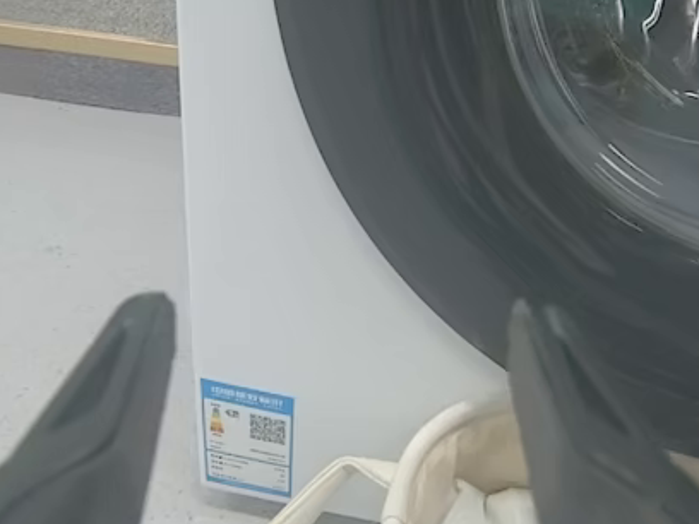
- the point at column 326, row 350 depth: 55.5 cm.
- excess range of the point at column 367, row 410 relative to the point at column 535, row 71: 14.3 cm.
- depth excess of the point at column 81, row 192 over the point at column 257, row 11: 65.1 cm.
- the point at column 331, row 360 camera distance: 56.0 cm.
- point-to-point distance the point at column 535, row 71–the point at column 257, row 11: 14.7 cm.
